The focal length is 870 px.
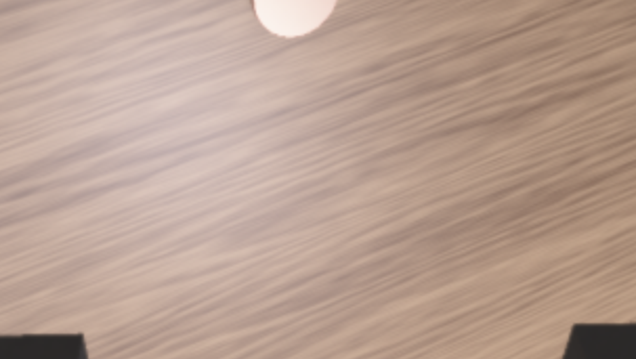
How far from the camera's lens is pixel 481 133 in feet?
0.78

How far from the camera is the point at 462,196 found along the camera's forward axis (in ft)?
0.81

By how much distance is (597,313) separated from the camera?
0.30 metres

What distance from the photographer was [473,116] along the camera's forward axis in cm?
23.4

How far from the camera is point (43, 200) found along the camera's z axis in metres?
0.20

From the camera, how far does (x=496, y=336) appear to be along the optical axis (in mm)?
288

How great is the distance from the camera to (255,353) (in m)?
0.25
